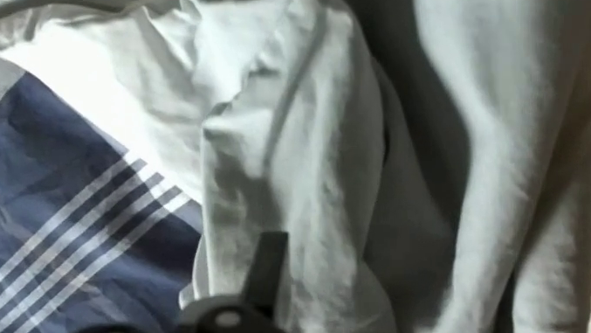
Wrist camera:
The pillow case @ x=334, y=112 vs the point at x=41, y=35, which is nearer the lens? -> the pillow case @ x=334, y=112
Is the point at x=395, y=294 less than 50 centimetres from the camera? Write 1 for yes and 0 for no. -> 1
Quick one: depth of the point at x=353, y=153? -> 18.6 centimetres
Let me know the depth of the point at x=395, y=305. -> 21.0 centimetres
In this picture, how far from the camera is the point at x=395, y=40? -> 19.5 centimetres
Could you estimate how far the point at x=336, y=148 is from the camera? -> 18.6 centimetres
